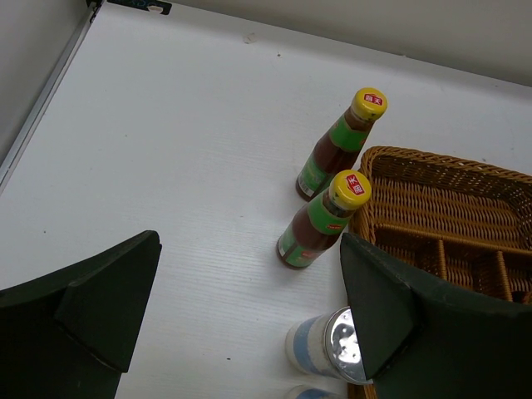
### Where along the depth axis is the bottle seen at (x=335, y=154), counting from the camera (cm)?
About 37.2 cm.

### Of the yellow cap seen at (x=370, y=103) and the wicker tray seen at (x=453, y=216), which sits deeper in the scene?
The wicker tray.

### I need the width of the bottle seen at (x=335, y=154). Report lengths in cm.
About 4.3 cm.

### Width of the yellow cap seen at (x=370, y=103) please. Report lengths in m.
About 0.033 m.

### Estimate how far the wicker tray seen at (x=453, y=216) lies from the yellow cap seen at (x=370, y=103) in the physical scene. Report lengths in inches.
About 11.2 in.

